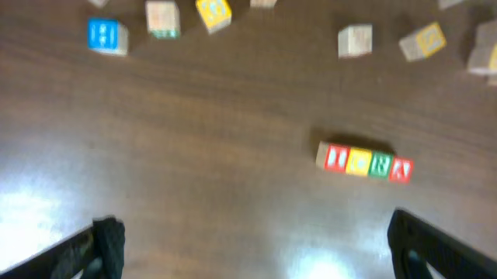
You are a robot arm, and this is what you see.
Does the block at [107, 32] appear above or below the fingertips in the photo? above
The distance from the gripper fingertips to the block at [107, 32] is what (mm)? 278
